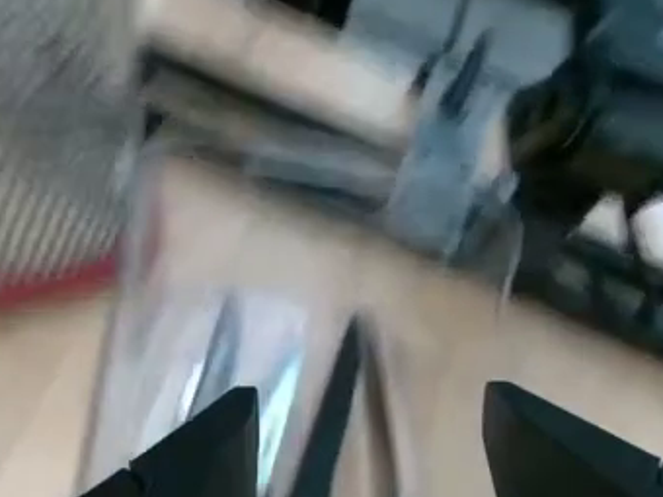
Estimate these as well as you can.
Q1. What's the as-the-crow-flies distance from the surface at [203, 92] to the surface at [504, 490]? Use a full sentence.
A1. The distance separating the surface at [203, 92] and the surface at [504, 490] is roughly 36.1cm.

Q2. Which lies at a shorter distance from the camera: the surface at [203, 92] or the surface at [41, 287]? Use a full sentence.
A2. Between the surface at [203, 92] and the surface at [41, 287], the one closer to the camera is the surface at [41, 287].

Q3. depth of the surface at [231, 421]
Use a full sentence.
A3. The surface at [231, 421] has a depth from the camera of 8.7cm.

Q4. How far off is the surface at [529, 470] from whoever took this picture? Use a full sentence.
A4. The depth of the surface at [529, 470] is 8.6cm.

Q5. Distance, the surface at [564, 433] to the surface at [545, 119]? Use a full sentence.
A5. The vector from the surface at [564, 433] to the surface at [545, 119] has a length of 26.8cm.

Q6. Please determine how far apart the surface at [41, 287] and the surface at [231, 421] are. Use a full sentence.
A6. As the crow flies, the surface at [41, 287] to the surface at [231, 421] is 24.0cm.

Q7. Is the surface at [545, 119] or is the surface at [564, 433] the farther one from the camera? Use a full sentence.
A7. From the camera's viewpoint, the farther of the surface at [545, 119] and the surface at [564, 433] is the surface at [545, 119].

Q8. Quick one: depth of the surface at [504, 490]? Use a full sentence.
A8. From where the picture was taken, the surface at [504, 490] is about 9.4cm away.

